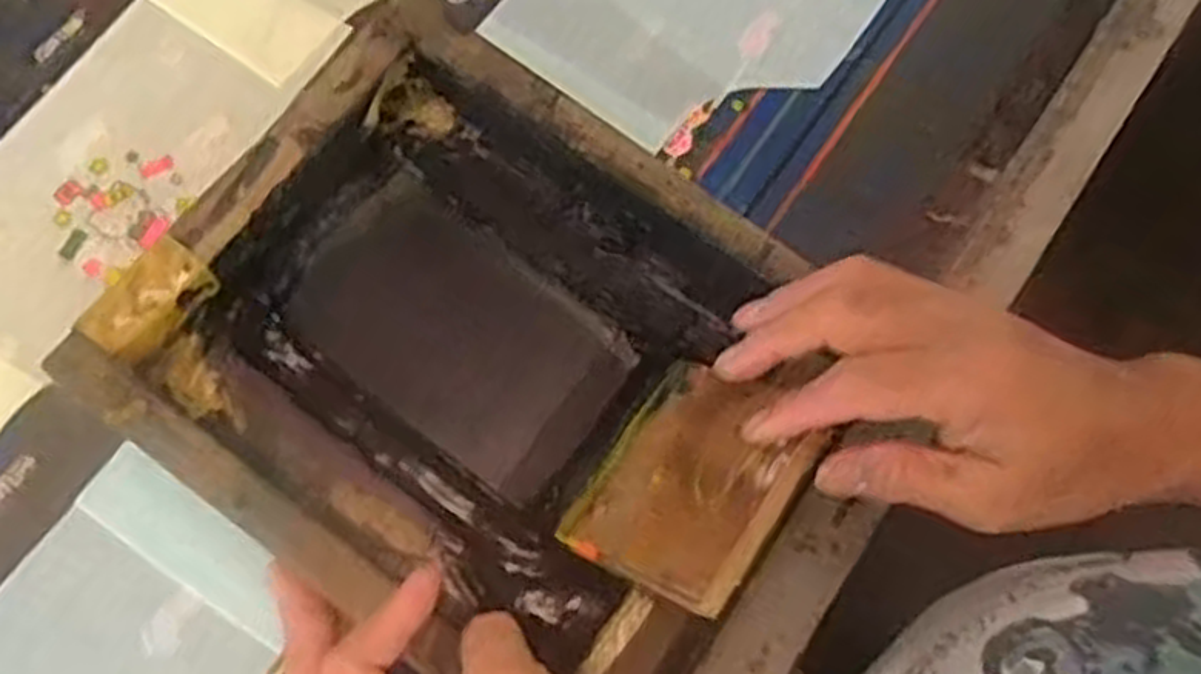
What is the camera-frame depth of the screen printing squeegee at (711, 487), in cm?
45.8
